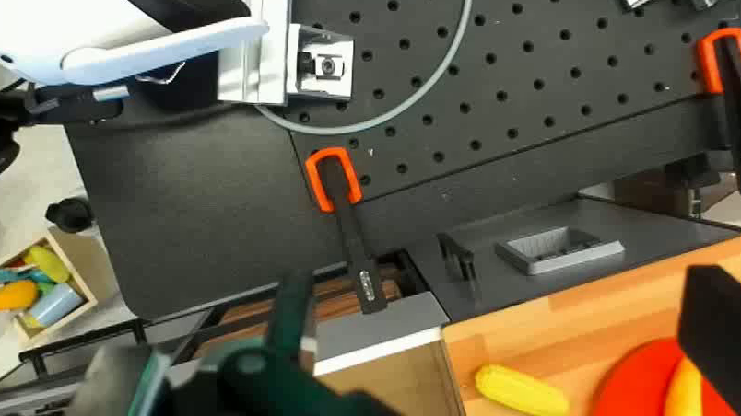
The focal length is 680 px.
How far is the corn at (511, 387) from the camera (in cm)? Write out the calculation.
Physical size ~ 9.1 cm
Opposite edges: (477, 374), (566, 410)
Apparent size = sqrt((566 - 477)**2 + (410 - 374)**2) = 96 px
Depth = focal length * physical size / apparent size = 680 * 9.1 / 96 = 64.5 cm
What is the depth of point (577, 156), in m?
0.461
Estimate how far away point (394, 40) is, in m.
0.442
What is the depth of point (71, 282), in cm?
108.0
